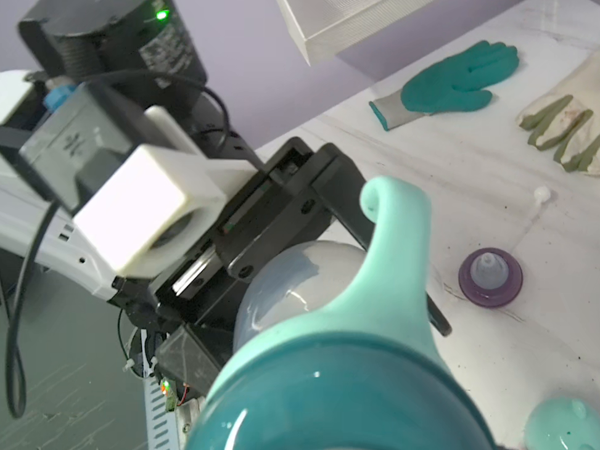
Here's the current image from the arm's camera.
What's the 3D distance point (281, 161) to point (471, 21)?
About 27.8 inches.
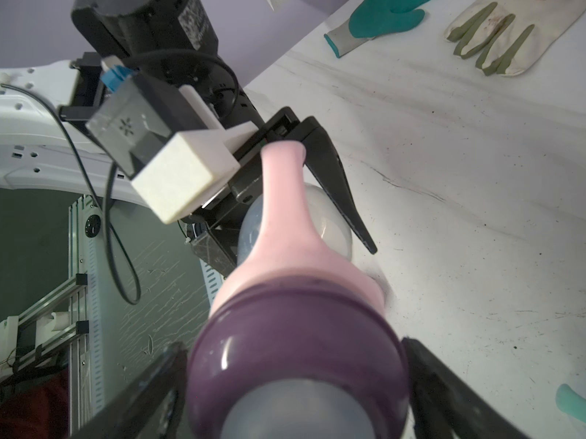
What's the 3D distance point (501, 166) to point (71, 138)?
About 20.2 inches.
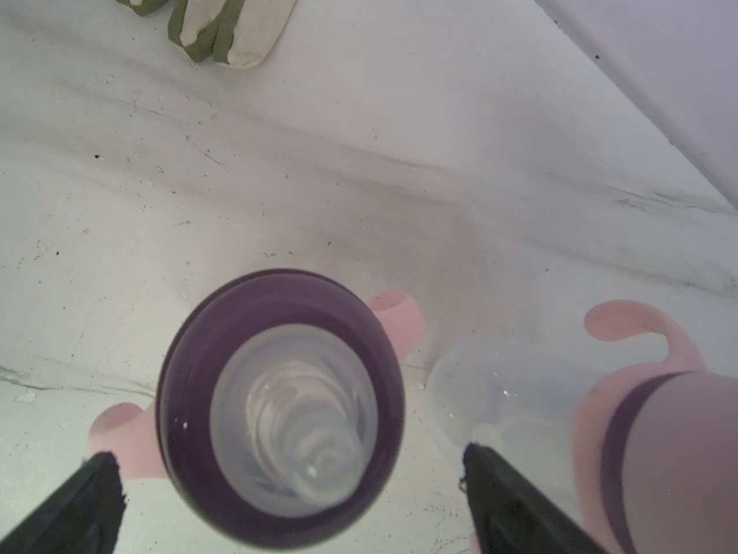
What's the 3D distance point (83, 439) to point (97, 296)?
About 2.9 inches.
